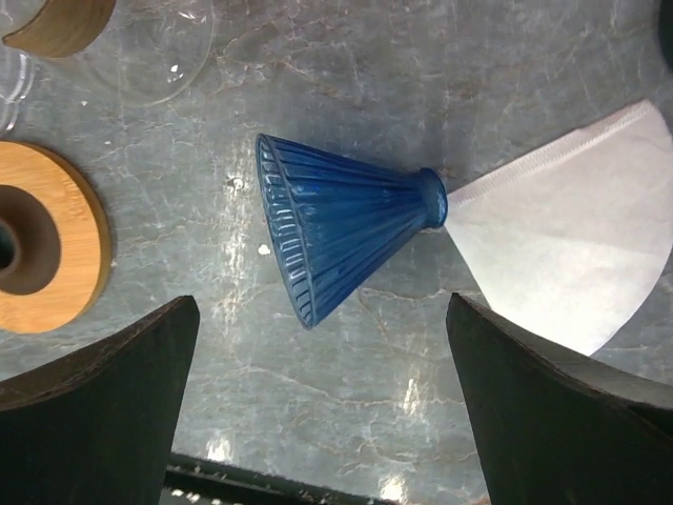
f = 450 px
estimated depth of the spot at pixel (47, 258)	27 centimetres
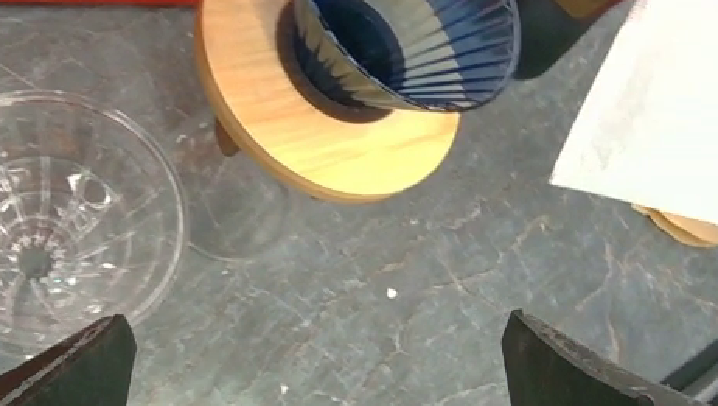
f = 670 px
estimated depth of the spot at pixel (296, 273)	40 centimetres
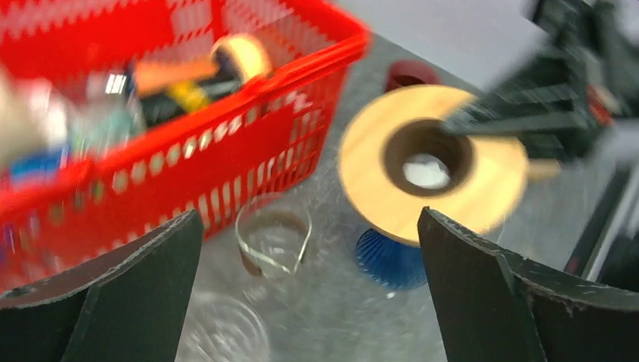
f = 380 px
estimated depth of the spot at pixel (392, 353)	43 centimetres
